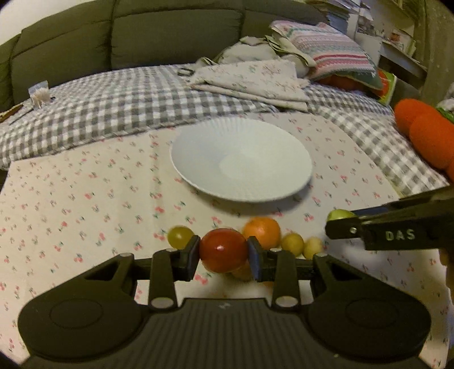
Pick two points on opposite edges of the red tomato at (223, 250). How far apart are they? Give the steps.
True size ≈ 3.1 cm
Edges: (223, 228), (223, 272)
Size in pixels = 272 − 228 = 44 px
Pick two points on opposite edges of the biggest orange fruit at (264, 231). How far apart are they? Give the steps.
True size ≈ 4.1 cm
Edges: (247, 222), (280, 240)
Size in pixels = √((280 − 247)² + (240 − 222)²) = 38 px
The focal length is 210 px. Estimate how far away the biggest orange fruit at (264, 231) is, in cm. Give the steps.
Distance = focal length × true size / size in pixels = 210 × 4.1 / 38 = 22.7 cm
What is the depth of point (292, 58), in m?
0.549
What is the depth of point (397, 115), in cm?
36.7
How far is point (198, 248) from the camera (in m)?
0.137
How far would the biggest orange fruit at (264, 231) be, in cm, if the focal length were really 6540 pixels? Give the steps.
Distance = focal length × true size / size in pixels = 6540 × 4.1 / 38 = 705.6 cm
